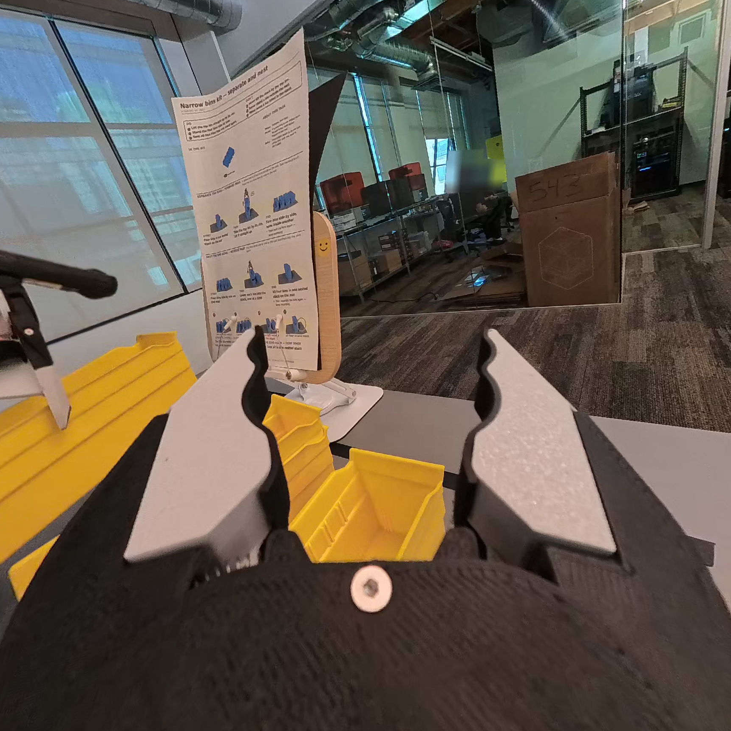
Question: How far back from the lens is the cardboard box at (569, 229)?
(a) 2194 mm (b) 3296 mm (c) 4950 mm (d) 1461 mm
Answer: a

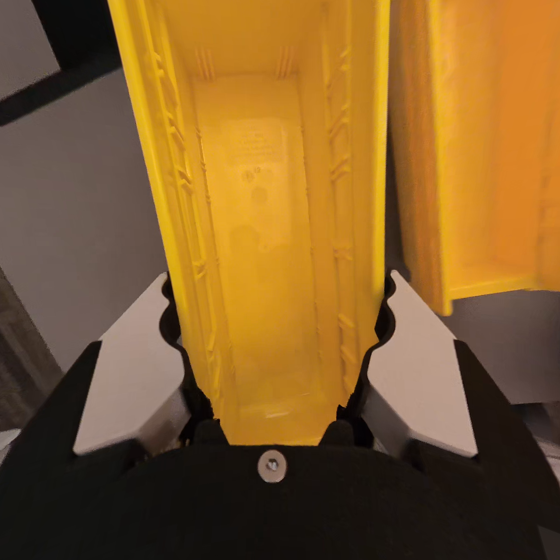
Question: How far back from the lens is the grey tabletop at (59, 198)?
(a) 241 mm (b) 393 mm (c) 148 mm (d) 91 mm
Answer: b

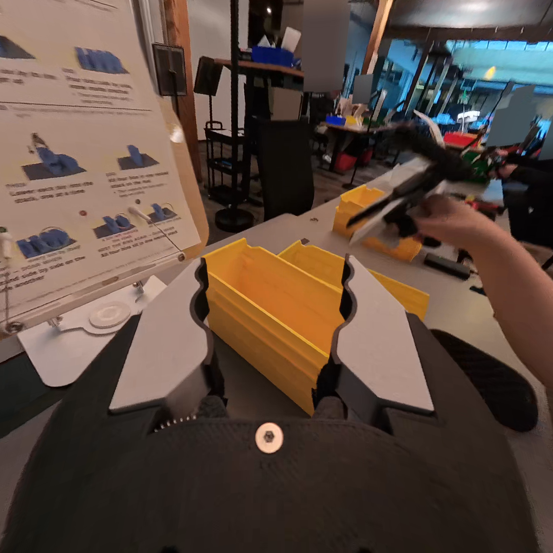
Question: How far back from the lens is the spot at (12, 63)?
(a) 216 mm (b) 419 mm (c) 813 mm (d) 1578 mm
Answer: a

